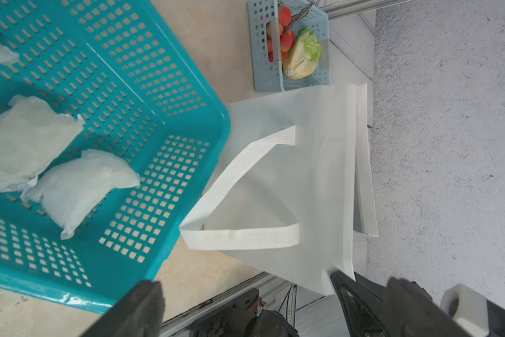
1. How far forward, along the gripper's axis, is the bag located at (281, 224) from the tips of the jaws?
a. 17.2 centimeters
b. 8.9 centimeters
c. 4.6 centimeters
a. 17.2 centimeters
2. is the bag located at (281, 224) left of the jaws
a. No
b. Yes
a. No
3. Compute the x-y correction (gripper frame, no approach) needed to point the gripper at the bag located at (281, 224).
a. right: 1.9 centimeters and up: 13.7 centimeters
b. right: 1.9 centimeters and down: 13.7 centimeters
b. right: 1.9 centimeters and down: 13.7 centimeters
